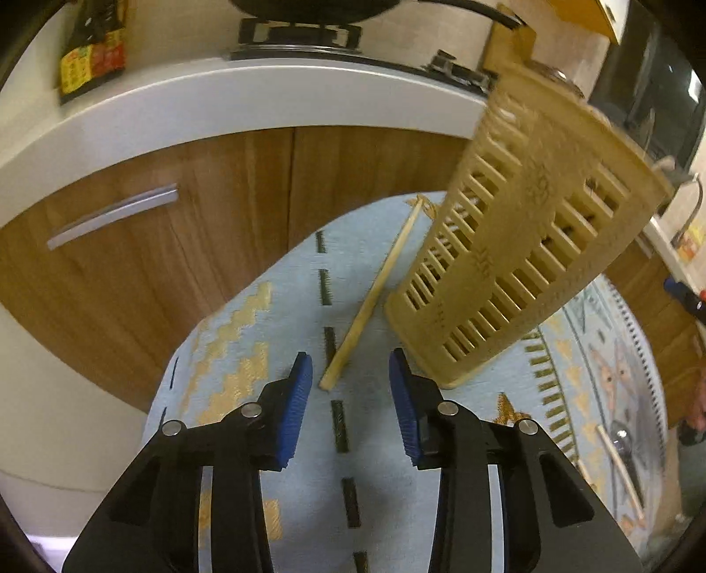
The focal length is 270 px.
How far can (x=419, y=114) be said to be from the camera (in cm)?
21.5

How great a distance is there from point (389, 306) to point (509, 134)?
11.8cm

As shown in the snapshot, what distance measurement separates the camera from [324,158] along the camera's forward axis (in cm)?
23.6

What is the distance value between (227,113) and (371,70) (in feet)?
0.434

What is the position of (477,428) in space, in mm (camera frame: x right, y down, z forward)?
(37, 41, 67)

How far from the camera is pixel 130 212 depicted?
0.160 meters

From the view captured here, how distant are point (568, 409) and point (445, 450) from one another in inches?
6.77

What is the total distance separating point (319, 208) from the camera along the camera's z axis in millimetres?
288

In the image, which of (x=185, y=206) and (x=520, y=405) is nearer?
(x=520, y=405)

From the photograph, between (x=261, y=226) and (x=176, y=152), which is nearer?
(x=176, y=152)

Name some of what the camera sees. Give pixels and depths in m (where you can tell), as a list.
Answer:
- metal spoon [620,439]
- beige slotted utensil basket [530,242]: 0.075 m
- pale wooden chopstick [375,290]: 0.174 m
- blue patterned tablecloth [273,352]: 0.136 m

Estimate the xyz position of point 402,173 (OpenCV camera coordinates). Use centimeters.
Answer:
(5.8, -13.8, 29.2)

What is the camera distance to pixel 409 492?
0.106 metres

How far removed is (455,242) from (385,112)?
0.169m

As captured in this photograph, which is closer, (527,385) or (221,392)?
(221,392)

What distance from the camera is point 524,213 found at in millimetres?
73

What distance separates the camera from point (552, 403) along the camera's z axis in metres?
0.150

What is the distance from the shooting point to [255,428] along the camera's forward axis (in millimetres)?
71
